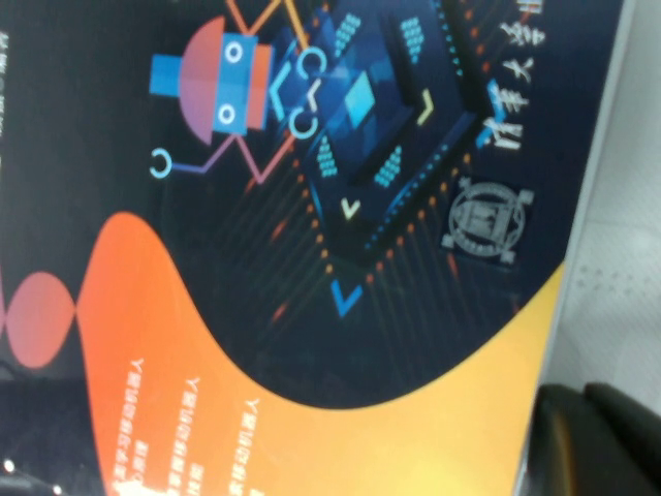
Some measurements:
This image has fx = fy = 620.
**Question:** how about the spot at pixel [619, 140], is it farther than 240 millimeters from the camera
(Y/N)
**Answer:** N

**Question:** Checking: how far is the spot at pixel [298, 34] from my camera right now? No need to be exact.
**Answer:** 122 millimeters

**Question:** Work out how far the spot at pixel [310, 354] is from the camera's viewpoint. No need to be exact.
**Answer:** 125 millimeters

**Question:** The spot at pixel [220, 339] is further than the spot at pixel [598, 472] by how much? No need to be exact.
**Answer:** 50 millimeters

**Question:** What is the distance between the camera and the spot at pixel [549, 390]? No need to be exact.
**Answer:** 112 millimeters

